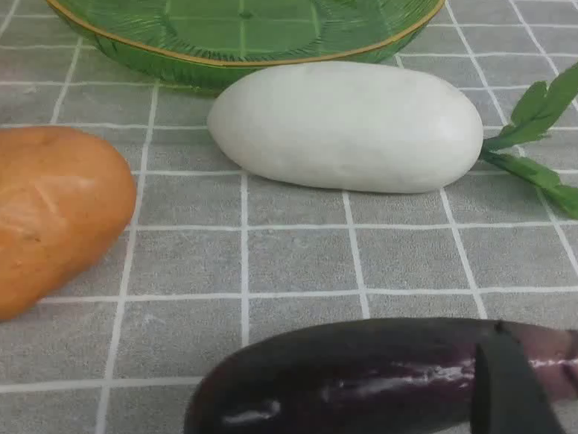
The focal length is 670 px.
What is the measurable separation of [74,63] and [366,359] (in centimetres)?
27.5

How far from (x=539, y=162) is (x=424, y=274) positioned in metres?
0.11

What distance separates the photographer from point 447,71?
1.330 feet

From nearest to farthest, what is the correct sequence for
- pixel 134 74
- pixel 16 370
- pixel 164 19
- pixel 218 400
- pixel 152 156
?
pixel 218 400 < pixel 16 370 < pixel 152 156 < pixel 134 74 < pixel 164 19

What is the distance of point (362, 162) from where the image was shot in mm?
299

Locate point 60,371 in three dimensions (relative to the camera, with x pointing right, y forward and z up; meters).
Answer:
(-0.081, 0.245, -0.055)

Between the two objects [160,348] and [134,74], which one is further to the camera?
[134,74]

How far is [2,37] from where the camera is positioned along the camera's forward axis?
412 mm

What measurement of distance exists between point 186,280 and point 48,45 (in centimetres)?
20.8

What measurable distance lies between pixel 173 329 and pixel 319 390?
8.5 cm

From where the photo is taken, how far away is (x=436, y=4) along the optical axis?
0.38 meters

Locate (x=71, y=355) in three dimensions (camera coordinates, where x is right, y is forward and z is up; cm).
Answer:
(-7.9, 25.0, -5.1)

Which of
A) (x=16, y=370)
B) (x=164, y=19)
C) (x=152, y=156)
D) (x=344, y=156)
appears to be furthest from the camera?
(x=164, y=19)

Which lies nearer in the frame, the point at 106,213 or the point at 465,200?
the point at 106,213

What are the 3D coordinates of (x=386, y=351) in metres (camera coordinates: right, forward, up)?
(0.030, 0.206, -0.041)

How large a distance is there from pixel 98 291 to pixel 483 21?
318mm

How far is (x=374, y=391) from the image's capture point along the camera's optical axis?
19.7 cm

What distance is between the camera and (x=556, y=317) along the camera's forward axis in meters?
0.27

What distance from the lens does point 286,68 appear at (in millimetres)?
310

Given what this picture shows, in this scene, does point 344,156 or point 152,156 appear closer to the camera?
point 344,156

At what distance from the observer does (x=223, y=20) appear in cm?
44.0

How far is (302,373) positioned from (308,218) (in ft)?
0.39

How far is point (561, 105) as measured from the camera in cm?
31.3
